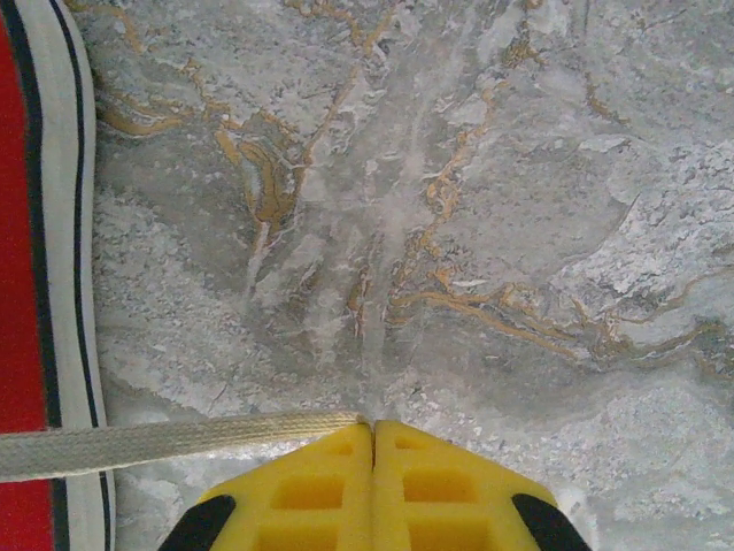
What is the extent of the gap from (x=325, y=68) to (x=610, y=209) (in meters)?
0.097

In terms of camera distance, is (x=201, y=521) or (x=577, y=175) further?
(x=577, y=175)

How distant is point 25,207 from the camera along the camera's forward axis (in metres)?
0.114

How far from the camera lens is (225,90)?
4.73 inches

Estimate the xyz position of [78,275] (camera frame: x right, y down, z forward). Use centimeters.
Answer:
(-7.9, 0.0, 12.3)

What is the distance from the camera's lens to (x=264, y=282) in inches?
5.17

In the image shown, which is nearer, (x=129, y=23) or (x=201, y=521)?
(x=201, y=521)

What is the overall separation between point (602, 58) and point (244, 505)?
0.146 meters

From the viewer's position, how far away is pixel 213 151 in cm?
12.3

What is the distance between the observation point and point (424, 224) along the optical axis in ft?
0.439

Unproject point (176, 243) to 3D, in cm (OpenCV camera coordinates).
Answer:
(-5.4, -0.9, 12.6)

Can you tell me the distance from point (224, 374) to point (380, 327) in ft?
0.162

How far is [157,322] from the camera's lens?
130 millimetres

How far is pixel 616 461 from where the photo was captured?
15.9 centimetres

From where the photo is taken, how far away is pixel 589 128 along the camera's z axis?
0.440 feet

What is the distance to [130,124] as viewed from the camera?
0.119 m

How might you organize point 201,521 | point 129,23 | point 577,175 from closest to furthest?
point 201,521, point 129,23, point 577,175

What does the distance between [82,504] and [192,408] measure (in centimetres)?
3.9

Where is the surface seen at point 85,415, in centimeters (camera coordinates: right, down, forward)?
(-8.0, 4.0, 12.6)

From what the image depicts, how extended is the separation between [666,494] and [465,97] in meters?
0.160

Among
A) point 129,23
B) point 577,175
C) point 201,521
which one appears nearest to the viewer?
point 201,521

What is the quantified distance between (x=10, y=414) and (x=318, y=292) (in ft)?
0.290
